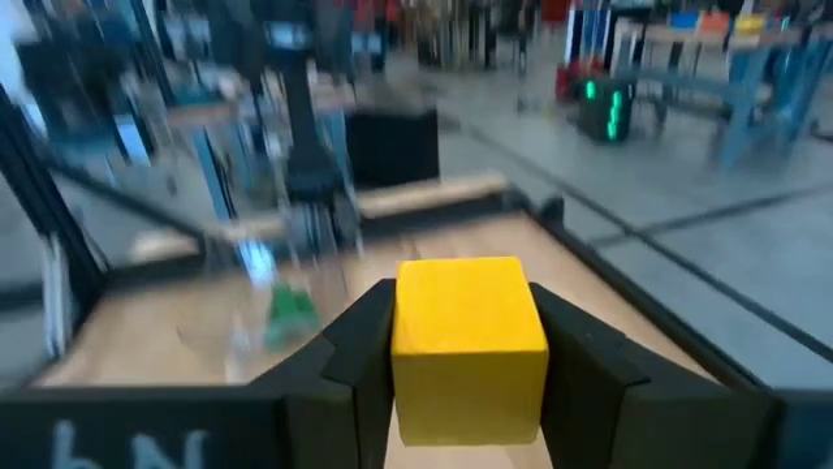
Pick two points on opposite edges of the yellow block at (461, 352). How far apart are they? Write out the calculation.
Real size ≈ 2.9 cm
Endpoints: (391, 354), (548, 350)
Size in pixels = √((548 − 391)² + (354 − 350)²) = 157 px
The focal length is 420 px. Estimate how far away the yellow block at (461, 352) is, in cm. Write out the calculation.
Depth = focal length × real size / size in pixels = 420 × 2.9 / 157 = 7.8 cm
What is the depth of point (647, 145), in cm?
350.1
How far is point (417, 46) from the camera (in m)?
6.133
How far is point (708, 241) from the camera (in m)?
2.166
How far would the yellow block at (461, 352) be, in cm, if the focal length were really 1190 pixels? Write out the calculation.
Depth = focal length × real size / size in pixels = 1190 × 2.9 / 157 = 22.0 cm
